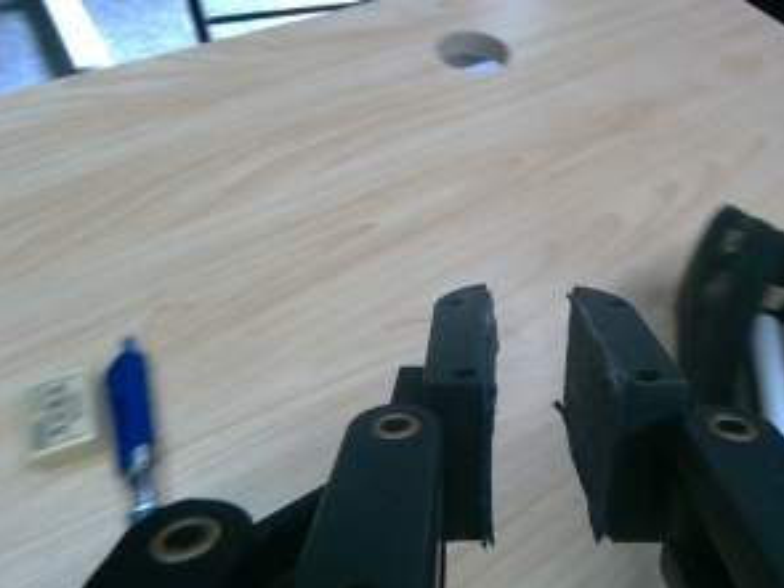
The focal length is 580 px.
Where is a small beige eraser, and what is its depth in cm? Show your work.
Pixel: (62, 432)
Edge pixels: (57, 378), (67, 460)
Size in pixels = √((67 - 57)² + (460 - 378)²) = 83 px
Physical size ≈ 3.2 cm
Depth = focal length × physical size / size in pixels = 580 × 3.2 / 83 = 22.4 cm
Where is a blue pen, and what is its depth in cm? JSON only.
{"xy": [128, 389], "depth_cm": 21.8}
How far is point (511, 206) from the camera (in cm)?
31.0
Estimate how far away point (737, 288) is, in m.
0.198
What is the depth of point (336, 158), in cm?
31.8
